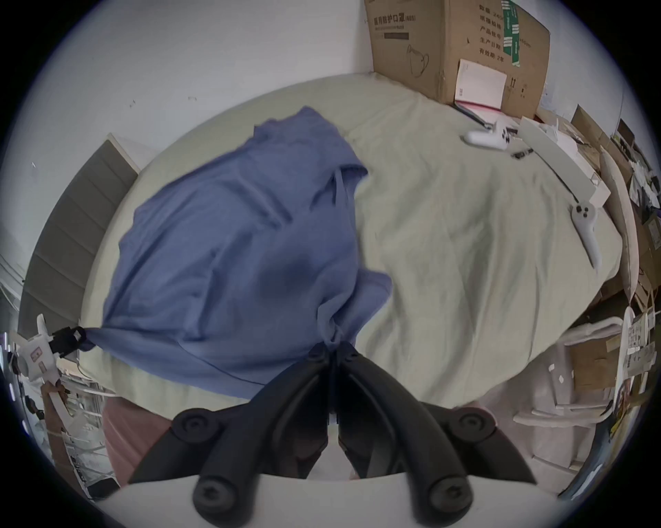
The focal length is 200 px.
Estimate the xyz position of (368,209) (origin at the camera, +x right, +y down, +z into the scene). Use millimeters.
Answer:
(46, -66, 227)

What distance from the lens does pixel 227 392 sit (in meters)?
0.163

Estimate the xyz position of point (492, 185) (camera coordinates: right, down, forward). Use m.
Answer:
(0.250, -0.122, 0.217)

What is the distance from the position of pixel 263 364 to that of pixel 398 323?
134 millimetres

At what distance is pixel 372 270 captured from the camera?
193mm

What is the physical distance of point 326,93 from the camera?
47.9 cm

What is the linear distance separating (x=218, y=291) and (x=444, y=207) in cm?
29.9

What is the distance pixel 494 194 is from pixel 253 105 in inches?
33.77

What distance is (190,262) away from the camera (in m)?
0.236

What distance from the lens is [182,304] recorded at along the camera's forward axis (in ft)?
0.695

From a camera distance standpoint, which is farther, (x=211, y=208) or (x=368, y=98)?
(x=368, y=98)

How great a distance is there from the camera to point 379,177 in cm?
24.8

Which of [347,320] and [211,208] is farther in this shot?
[211,208]

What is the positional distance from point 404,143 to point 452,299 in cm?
27.0

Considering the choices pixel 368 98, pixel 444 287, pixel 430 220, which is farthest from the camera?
pixel 368 98

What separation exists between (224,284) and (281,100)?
0.684 m

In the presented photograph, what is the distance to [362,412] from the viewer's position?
64mm

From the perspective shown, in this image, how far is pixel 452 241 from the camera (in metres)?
0.191

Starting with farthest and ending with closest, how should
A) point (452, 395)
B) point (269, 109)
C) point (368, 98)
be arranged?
1. point (269, 109)
2. point (368, 98)
3. point (452, 395)

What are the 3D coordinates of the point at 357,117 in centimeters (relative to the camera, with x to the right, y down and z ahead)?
(5.9, -32.1, 34.8)

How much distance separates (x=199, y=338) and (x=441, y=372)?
0.260 m

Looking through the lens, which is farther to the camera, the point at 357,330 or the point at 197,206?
the point at 197,206

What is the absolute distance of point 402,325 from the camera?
16.6 cm
